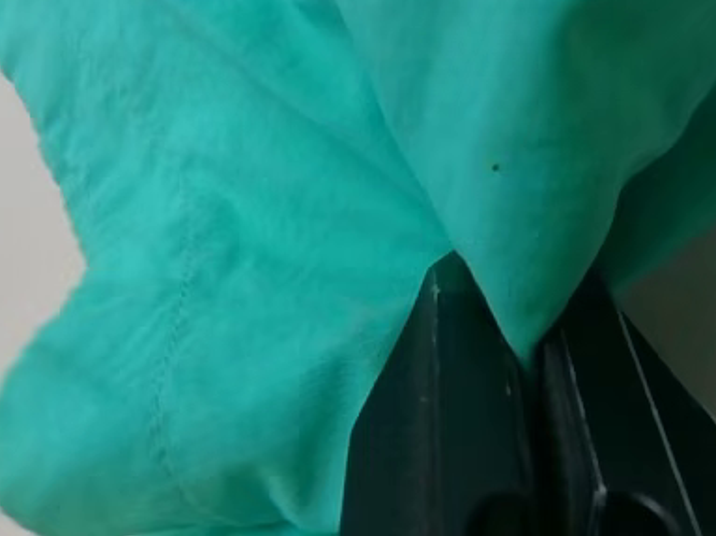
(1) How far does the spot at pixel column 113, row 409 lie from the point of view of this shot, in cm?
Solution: 11.9
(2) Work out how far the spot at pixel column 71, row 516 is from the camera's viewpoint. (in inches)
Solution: 5.0
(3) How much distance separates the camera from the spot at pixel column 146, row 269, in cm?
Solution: 13.3
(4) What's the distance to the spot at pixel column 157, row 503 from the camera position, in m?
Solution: 0.115
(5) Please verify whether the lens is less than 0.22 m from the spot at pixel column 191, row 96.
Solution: Yes
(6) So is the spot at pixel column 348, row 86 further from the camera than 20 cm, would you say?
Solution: No
